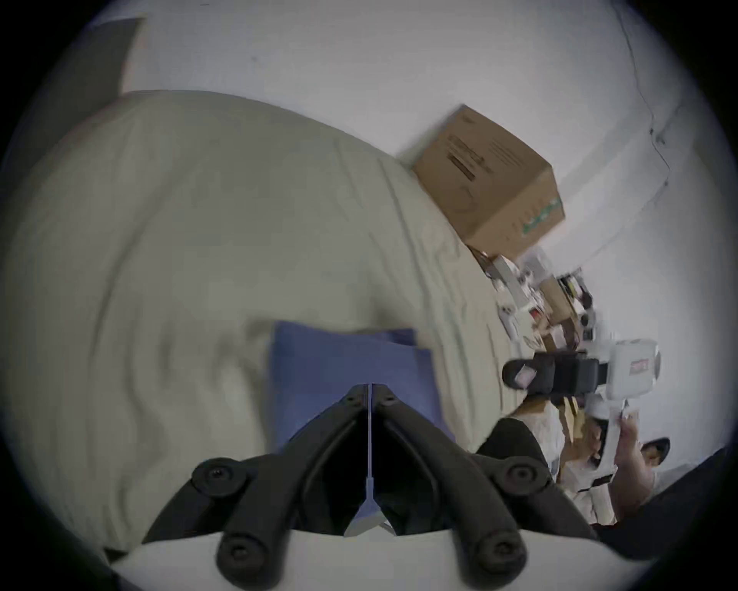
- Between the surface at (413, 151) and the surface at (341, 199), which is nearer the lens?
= surface at (341, 199)
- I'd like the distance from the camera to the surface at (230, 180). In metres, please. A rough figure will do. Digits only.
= 0.28
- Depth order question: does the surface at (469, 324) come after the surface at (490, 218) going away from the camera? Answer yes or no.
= No.
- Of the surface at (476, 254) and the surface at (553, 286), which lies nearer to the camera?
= surface at (476, 254)
